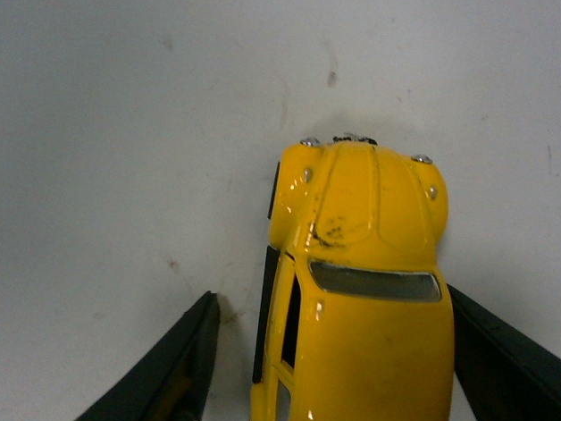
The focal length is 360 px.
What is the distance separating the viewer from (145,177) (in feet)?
0.348

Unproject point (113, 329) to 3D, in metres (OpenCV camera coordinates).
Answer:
(-0.047, 0.033, 0.099)

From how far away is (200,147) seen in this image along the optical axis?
110 millimetres

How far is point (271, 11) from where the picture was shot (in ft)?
0.397

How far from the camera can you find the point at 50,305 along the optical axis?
0.320 ft

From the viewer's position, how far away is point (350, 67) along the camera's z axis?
0.124 meters

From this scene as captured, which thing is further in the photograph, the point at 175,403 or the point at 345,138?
the point at 345,138

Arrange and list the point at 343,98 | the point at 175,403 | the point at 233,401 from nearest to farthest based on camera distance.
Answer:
the point at 175,403
the point at 233,401
the point at 343,98

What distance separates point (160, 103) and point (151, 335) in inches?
2.73

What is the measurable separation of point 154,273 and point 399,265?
0.067 metres

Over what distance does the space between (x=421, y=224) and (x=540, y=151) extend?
3.24 inches

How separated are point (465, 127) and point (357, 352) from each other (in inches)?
3.80

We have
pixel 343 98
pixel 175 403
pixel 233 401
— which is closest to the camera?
pixel 175 403

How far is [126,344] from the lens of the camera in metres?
0.099

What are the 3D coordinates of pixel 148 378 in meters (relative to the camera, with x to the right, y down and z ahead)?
(-0.026, 0.033, 0.069)

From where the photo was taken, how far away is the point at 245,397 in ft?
0.332

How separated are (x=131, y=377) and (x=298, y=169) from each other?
0.191 feet

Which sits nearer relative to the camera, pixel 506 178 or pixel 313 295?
pixel 313 295

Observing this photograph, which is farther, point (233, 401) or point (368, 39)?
point (368, 39)

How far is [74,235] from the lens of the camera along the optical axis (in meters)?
0.101

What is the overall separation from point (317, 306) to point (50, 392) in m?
0.079

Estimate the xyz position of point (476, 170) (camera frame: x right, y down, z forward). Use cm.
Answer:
(7.0, -1.4, 12.6)

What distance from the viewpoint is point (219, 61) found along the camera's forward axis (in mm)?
115
